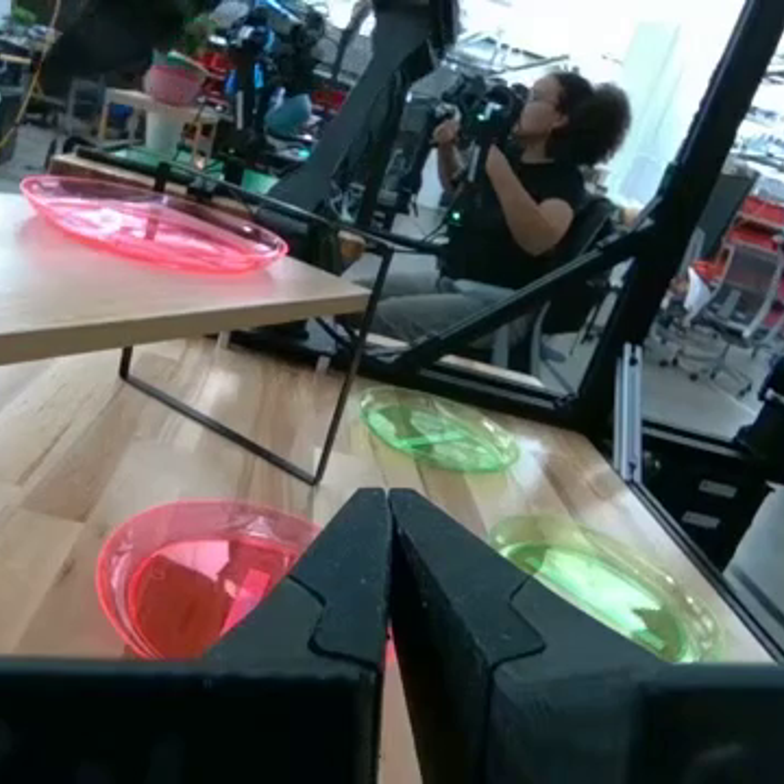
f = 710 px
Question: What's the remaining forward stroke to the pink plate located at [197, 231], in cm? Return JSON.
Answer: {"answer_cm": 36.7}

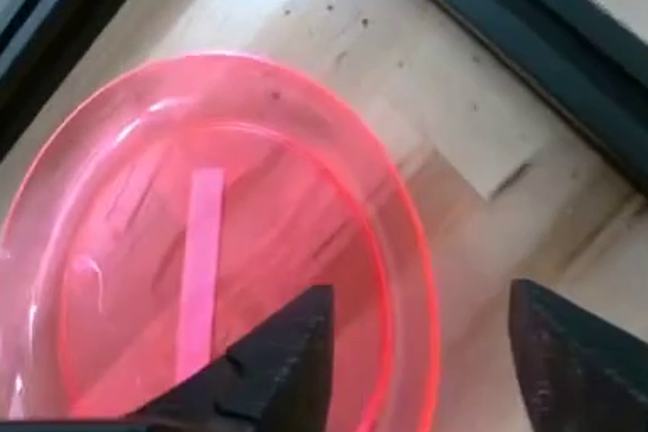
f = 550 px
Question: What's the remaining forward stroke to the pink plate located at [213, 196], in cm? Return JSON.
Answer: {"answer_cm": 6.8}

